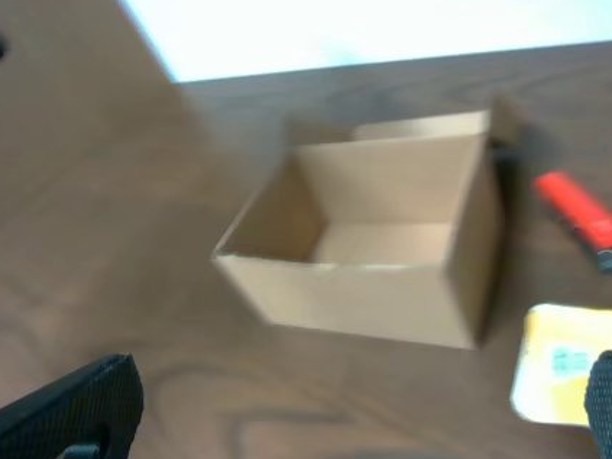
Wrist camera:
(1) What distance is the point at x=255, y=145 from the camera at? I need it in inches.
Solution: It's about 28.3 in away.
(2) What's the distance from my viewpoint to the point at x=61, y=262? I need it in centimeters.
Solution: That's 70.7 cm.
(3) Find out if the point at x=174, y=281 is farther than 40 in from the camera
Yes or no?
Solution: No
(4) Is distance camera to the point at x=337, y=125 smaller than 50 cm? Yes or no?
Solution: No
